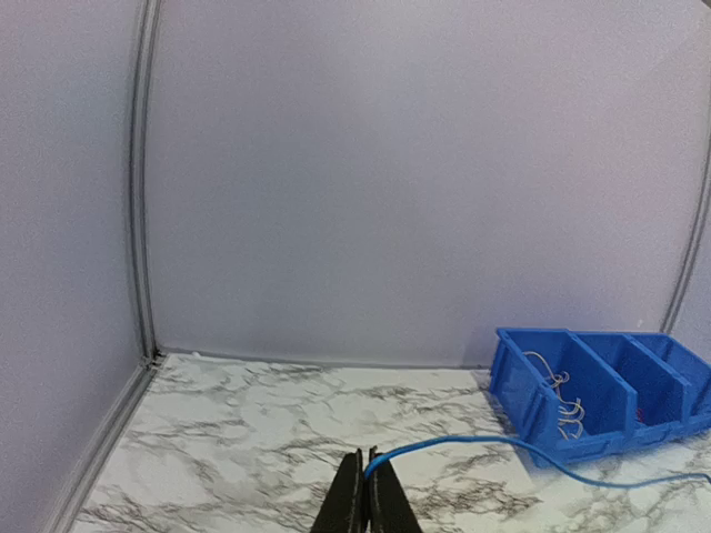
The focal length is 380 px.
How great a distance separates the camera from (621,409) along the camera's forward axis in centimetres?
42.9

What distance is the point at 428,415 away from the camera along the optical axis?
21.32 inches

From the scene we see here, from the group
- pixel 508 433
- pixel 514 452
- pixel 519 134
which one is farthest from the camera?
pixel 519 134

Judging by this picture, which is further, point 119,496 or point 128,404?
point 128,404

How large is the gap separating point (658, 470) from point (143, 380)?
33.60 inches

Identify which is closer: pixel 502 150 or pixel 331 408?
pixel 331 408

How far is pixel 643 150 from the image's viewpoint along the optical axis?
1.974ft

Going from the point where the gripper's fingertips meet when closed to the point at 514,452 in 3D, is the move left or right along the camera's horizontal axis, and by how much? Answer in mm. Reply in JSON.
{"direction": "right", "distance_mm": 218}

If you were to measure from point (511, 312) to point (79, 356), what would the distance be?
0.733 meters

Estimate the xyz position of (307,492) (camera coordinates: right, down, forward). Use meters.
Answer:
(-0.064, 0.254, 0.382)

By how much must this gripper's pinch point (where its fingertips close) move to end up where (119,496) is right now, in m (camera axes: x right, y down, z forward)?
(-0.277, 0.200, 0.219)

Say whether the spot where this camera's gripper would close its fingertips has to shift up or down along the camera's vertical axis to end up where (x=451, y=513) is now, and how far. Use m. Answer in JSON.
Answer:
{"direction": "down", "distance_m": 0.225}

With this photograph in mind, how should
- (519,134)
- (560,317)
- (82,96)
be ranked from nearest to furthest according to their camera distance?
(82,96)
(519,134)
(560,317)

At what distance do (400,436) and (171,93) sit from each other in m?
0.626

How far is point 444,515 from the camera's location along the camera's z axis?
0.364 meters

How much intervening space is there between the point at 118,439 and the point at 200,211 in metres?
0.370

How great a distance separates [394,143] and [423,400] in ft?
1.347

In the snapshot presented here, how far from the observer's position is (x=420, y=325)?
2.209ft

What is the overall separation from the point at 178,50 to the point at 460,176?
506 mm

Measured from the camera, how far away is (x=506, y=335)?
573 mm

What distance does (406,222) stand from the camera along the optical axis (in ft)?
1.989

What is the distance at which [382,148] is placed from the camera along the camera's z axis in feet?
1.848

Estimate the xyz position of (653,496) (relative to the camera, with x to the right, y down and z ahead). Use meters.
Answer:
(0.416, 0.318, 0.356)

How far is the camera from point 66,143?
13.12 inches

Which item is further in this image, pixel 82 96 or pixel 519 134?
pixel 519 134

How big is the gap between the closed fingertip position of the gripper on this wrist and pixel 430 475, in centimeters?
39.9

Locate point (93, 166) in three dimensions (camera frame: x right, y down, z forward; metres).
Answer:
(-0.367, -0.147, 0.408)
